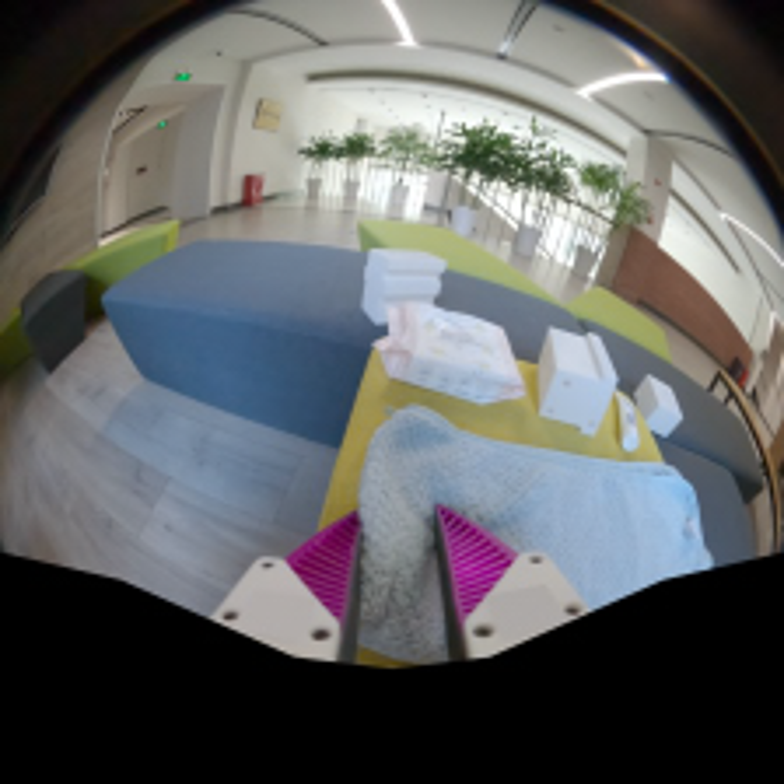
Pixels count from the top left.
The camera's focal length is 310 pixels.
| the white cloth at <460, 355> - width (mm) | 141 |
| the yellow cloth at <512, 421> distance from lens (mm) | 292 |
| depth to the white cloth at <460, 355> (mm) | 299 |
